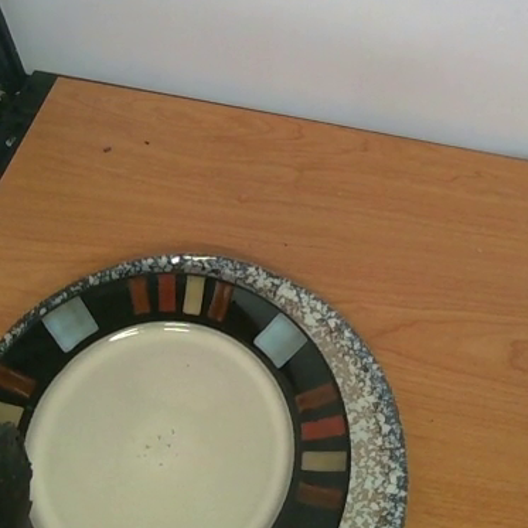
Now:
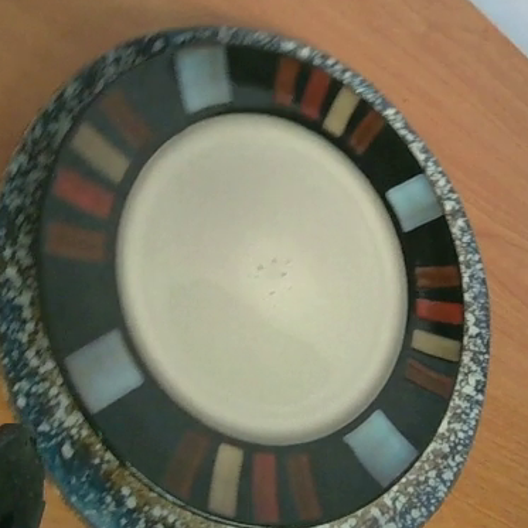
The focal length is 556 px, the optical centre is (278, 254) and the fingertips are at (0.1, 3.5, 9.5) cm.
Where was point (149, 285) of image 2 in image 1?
[54, 494]
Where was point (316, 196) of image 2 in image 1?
[189, 369]
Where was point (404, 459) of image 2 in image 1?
out of view
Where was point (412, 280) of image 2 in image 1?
[294, 408]
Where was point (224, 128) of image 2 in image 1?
[99, 350]
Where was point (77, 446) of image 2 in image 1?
out of view
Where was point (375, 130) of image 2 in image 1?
[227, 297]
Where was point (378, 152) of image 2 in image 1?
[236, 312]
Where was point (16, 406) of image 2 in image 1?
out of view
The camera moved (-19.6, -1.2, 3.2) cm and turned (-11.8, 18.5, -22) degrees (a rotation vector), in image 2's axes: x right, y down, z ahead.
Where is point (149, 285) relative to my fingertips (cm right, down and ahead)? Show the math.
Match in image 1: (54, 494)
Lens distortion: small
Corrected for the turn = (54, 494) rotated by (11.8, -18.5, 22) degrees = (-243, 255)
Disparity in x = -243 - 149 = -392 px
Pixels from centre = -243 - 278 = -521 px
Depth = (focal length * move right - pixels from centre * move ahead) / disparity = (556 * (-19.6) - (-521) * 3.2) / (-392) = (-10897.6 - (-1667.2)) / (-392) = -9230.4 / (-392) = 23.5 cm
Right of the camera = (x - centre x) * depth / focal length = (149 - 278) * 23.5 / 556 = -5.5 cm
Down from the camera = (y - centre y) * depth / focal length = (285 - 254) * 23.5 / 556 = 1.3 cm
From the fingertips = (right, down, depth) - fingertips = (-5.5, 1.3, 23.5) - (0.1, 3.5, 9.5) = (-5.6, -2.2, 14.0) cm
Would closing now pinch that exact spot? no
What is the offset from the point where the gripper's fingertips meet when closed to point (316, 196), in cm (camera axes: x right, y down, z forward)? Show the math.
Match in image 1: (189, 369)
Lens distortion: small
Corrected for the turn = (189, 369) rotated by (11.8, -18.5, 22) degrees = (-25, 179)
Disparity in x = -25 - 316 = -341 px
Pixels from centre = -25 - 278 = -303 px
Depth = (focal length * move right - pixels from centre * move ahead) / disparity = (556 * (-19.6) - (-303) * 3.2) / (-341) = (-10897.6 - (-969.6)) / (-341) = -9928 / (-341) = 29.1 cm
Right of the camera = (x - centre x) * depth / focal length = (316 - 278) * 29.1 / 556 = 2.0 cm
Down from the camera = (y - centre y) * depth / focal length = (196 - 254) * 29.1 / 556 = -3.0 cm
From the fingertips = (right, down, depth) - fingertips = (2.0, -3.0, 29.1) - (0.1, 3.5, 9.5) = (1.9, -6.5, 19.6) cm
Would closing now pinch that exact spot? no
